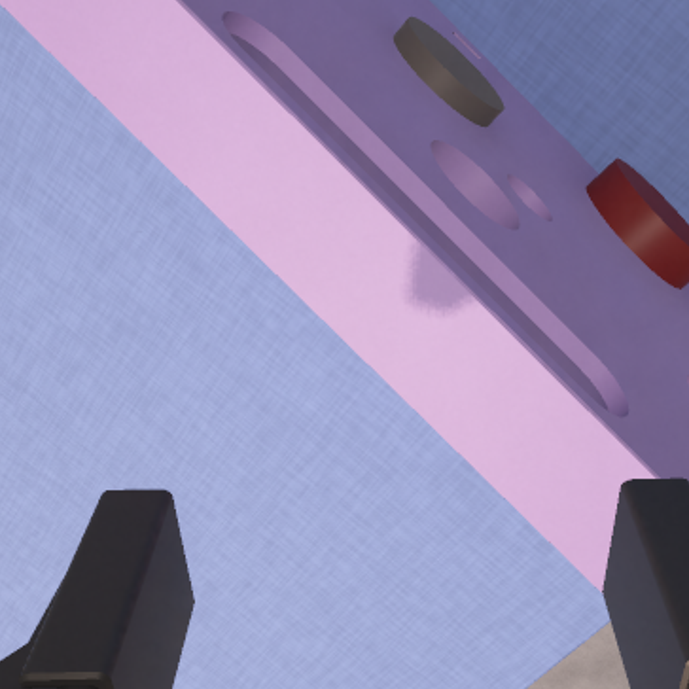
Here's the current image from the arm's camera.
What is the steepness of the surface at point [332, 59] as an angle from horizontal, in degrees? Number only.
90
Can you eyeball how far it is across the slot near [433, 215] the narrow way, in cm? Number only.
2.0
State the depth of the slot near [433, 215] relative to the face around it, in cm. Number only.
0.5
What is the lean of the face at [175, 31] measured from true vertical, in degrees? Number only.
90
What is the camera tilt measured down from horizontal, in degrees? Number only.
61
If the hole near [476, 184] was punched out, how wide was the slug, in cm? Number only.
3.0
